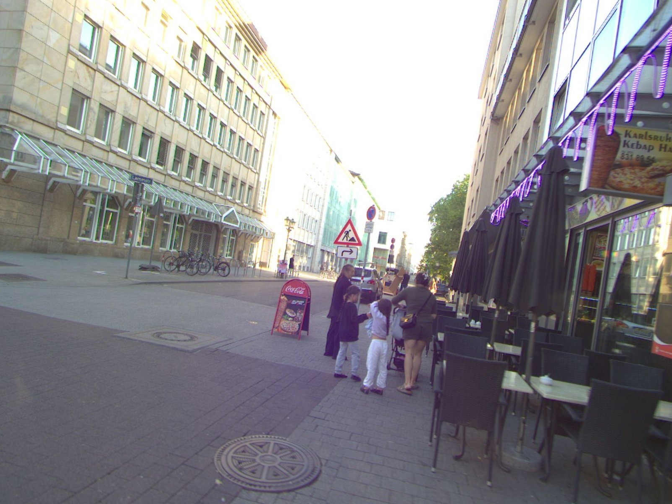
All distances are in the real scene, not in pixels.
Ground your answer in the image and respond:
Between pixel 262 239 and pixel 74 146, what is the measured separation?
24877 mm

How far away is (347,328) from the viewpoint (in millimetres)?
5497

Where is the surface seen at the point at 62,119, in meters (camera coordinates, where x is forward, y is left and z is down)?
(16.88, 11.13, -5.18)

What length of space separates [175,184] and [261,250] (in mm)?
17792

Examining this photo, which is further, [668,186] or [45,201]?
[45,201]

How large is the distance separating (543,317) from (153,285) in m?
12.4

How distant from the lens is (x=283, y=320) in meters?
8.04

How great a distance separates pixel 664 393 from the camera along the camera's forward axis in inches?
158

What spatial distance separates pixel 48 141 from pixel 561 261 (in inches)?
744

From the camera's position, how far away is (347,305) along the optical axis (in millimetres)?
5593

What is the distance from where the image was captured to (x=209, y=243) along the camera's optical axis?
2977 cm

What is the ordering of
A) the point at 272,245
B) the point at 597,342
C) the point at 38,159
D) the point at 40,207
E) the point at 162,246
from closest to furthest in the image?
the point at 597,342 → the point at 38,159 → the point at 40,207 → the point at 162,246 → the point at 272,245

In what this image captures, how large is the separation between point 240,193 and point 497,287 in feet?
99.5

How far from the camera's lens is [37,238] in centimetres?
1637

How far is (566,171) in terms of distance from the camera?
12.2 ft

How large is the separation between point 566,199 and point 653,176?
151 cm

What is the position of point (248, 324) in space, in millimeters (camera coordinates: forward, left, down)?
(8985, 1904, 1523)

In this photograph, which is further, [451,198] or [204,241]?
[451,198]

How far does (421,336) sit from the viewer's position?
549cm

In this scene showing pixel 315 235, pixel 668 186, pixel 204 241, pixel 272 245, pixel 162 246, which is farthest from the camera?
pixel 315 235

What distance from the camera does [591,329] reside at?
7627 millimetres

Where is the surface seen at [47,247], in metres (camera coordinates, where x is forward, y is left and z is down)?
(16.61, 11.66, -0.16)

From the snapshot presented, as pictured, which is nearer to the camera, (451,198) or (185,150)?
(185,150)
